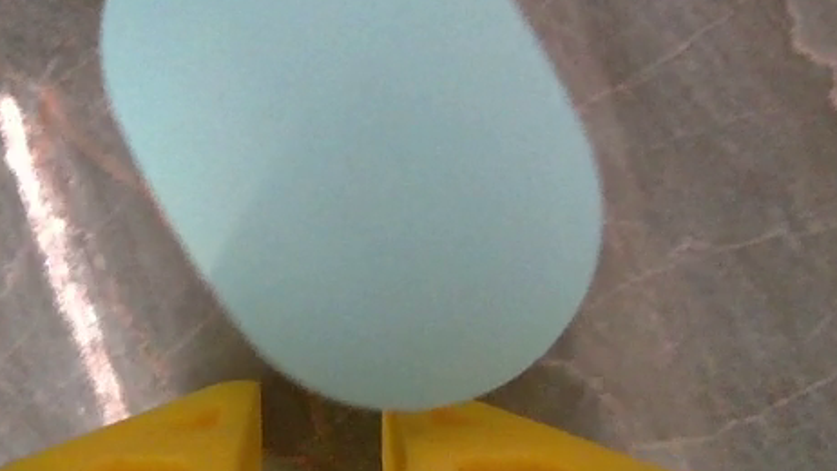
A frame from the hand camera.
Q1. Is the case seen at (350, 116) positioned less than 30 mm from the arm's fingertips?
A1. nope

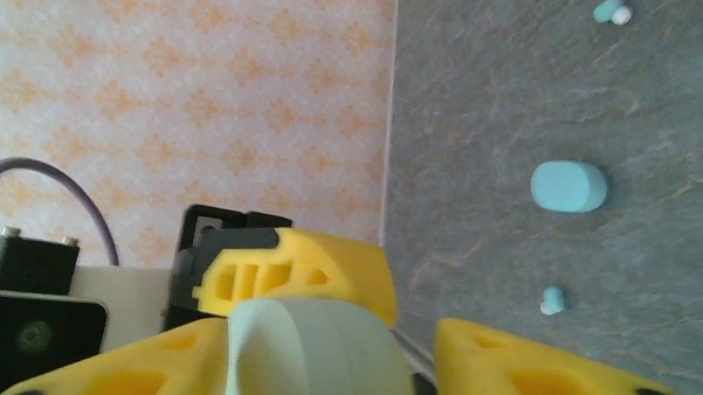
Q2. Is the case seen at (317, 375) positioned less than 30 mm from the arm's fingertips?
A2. yep

